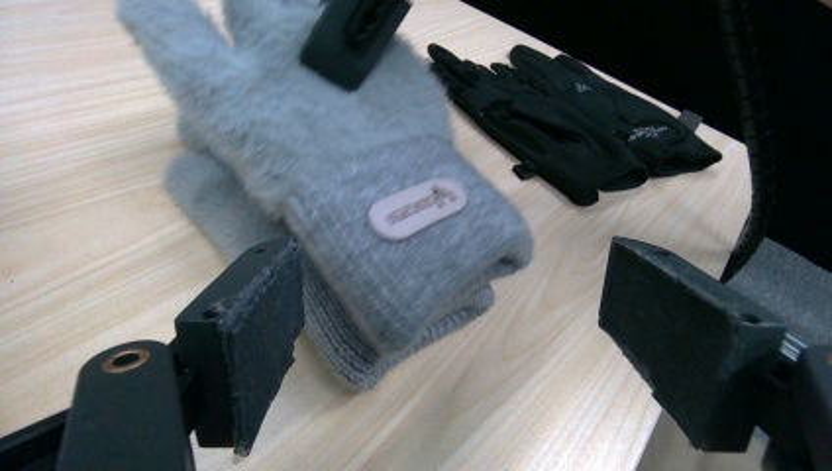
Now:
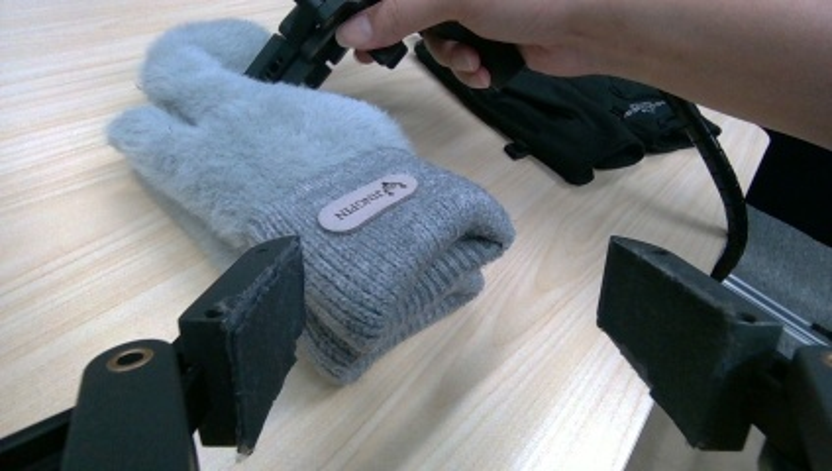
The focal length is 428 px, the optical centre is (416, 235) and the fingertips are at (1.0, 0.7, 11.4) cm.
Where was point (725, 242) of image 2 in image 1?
[726, 265]
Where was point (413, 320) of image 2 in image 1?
[426, 332]
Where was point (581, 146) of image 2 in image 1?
[587, 168]
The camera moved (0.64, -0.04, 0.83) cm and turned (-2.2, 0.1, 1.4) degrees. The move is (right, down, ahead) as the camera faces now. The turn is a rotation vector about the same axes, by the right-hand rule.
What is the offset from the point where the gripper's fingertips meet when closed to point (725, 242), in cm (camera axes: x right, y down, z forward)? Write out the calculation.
Same point in image 1: (726, 265)
Lens distortion: small
Without the rotation = (726, 265) rotated by (2.2, -0.1, -1.4) degrees = (725, 241)
Disparity in y = 241 − 242 = -1 px, too small to triangulate
Depth ≈ 27.3 cm
Right of the camera ≈ 19.9 cm
Down from the camera ≈ 0.4 cm
From the fingertips = (right, down, depth) − fingertips = (19.9, 0.4, 27.3) − (1.0, 0.7, 11.4) = (18.9, -0.3, 15.9) cm
Between the fingers? no
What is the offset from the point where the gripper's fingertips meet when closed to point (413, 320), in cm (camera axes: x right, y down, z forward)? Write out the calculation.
Same point in image 1: (426, 332)
Lens distortion: small, but the shift is too small to rely on once the turn is undone
Depth ≈ 17.4 cm
Right of the camera = (x − centre x) × depth ÷ focal length = (413 − 416) × 17.4 ÷ 428 = -0.1 cm
Down from the camera = (y − centre y) × depth ÷ focal length = (320 − 235) × 17.4 ÷ 428 = 3.5 cm
From the fingertips = (right, down, depth) − fingertips = (-0.1, 3.5, 17.4) − (1.0, 0.7, 11.4) = (-1.1, 2.8, 6.0) cm
Between the fingers? no
